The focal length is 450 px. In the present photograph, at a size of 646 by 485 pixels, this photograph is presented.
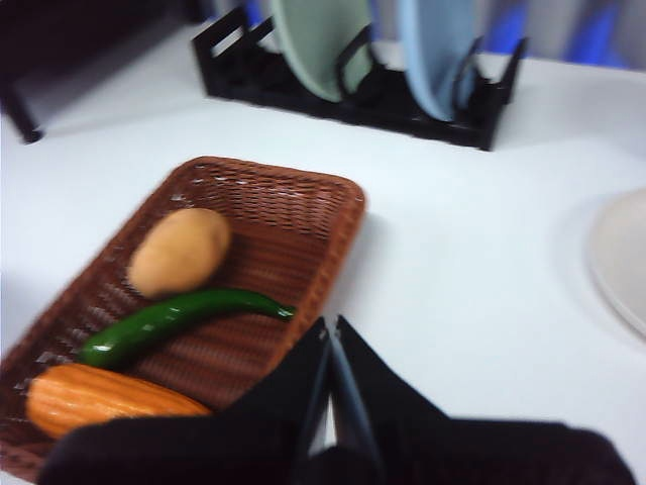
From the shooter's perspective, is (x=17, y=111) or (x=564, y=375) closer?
(x=564, y=375)

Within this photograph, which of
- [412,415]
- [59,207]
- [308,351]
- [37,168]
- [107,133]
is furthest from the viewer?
[107,133]

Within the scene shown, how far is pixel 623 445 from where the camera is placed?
303 mm

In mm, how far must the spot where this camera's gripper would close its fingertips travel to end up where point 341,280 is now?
283

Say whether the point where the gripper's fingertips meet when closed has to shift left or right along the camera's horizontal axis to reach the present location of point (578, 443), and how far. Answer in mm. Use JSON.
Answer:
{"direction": "right", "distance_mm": 30}

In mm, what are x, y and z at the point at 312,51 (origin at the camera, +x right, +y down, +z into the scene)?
(-23, -233, 558)

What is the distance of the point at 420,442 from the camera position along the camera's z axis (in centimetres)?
5.5

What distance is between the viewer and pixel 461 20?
574 mm

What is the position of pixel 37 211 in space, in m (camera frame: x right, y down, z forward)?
(-0.330, -0.033, 0.515)

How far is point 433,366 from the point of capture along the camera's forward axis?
353 millimetres

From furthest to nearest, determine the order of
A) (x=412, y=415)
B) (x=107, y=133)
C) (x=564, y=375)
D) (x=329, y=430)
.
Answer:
1. (x=107, y=133)
2. (x=564, y=375)
3. (x=329, y=430)
4. (x=412, y=415)

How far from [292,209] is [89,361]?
0.21m

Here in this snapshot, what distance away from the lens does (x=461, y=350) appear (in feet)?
1.18

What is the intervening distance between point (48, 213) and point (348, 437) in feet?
1.73

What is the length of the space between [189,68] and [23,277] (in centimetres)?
43.8

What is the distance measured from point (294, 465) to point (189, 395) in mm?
286

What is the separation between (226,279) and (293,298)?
0.07 metres

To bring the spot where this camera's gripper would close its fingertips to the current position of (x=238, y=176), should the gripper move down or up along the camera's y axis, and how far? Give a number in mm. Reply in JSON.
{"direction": "up", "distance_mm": 89}

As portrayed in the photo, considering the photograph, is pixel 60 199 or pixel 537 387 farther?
pixel 60 199

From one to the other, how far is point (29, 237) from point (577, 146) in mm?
613

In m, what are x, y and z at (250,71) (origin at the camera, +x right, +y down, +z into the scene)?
(-0.113, -0.240, 0.644)

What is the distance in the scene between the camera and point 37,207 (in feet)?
1.70

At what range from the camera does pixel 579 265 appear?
0.41 m

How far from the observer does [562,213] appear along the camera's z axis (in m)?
0.45

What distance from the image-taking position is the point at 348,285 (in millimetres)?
412

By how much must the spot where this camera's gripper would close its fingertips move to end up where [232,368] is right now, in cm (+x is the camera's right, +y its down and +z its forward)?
(-7.4, 7.0, 21.0)
